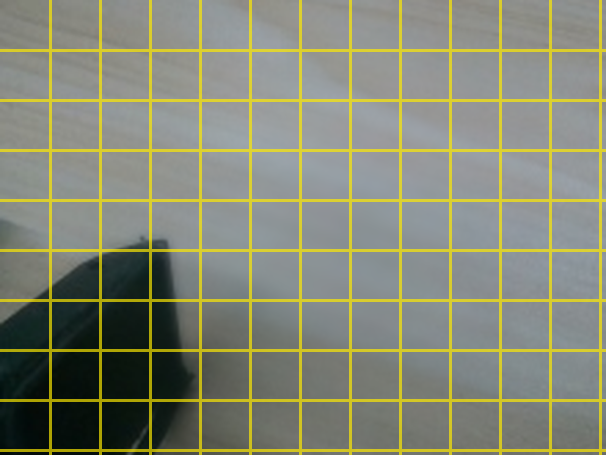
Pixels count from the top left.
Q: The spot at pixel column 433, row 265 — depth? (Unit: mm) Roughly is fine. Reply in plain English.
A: The estimated depth of the spot at pixel column 433, row 265 from the camera is 104 mm.
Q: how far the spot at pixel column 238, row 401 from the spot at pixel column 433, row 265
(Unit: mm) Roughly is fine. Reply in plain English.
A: The 3D distance between the spot at pixel column 238, row 401 and the spot at pixel column 433, row 265 comes to 40 mm.
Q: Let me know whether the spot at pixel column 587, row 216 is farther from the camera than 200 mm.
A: No
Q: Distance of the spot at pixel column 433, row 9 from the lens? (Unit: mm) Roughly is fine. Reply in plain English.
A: The spot at pixel column 433, row 9 sits 132 mm from the camera.
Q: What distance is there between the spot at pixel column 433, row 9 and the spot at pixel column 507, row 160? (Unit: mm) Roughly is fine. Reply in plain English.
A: The spot at pixel column 433, row 9 and the spot at pixel column 507, row 160 are 43 mm apart.
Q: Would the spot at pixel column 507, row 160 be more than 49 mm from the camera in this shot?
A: Yes
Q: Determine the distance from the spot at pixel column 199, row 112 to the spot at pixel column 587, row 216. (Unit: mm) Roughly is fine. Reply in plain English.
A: The actual distance between the spot at pixel column 199, row 112 and the spot at pixel column 587, row 216 is close to 80 mm.
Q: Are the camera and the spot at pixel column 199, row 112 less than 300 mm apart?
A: Yes
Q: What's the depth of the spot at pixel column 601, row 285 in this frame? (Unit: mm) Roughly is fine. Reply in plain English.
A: The image puts the spot at pixel column 601, row 285 at a depth of 97 mm.
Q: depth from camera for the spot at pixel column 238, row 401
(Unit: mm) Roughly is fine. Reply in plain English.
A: In this image, the depth of the spot at pixel column 238, row 401 is roughly 98 mm.
